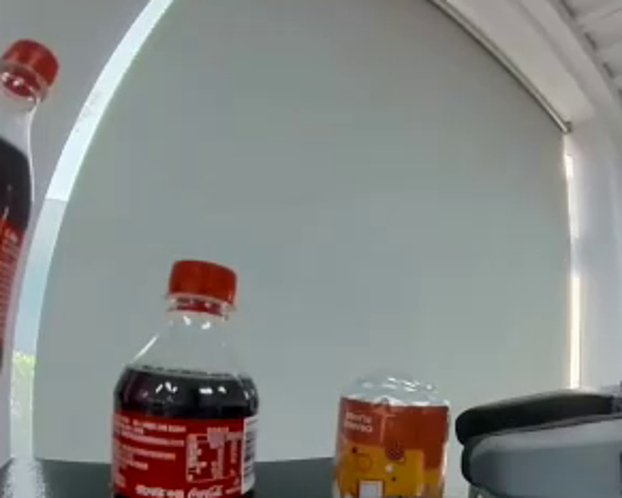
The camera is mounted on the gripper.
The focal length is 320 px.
### Relative to pixel (225, 360), how far back does pixel (283, 125) sit in inches? A rough figure will do. Number only.
24

### Relative to pixel (116, 313), how far back does pixel (569, 114) sit in inches? A rough figure will do. Number only.
34

### Relative to pixel (323, 73), how far back does pixel (499, 86) sit in inches? A rough figure will do. Number only.
16

### What is the distance between the camera and pixel (289, 135) in inches? A rough figure will do. Number only.
29

### In the actual world, pixel (283, 125) is how far from pixel (499, 86) in inches? A rough figure will do. Number only.
41

### Taking depth into account, what's the distance between pixel (225, 360) and pixel (569, 114) in inches? A rough figure will do. Number only.
80

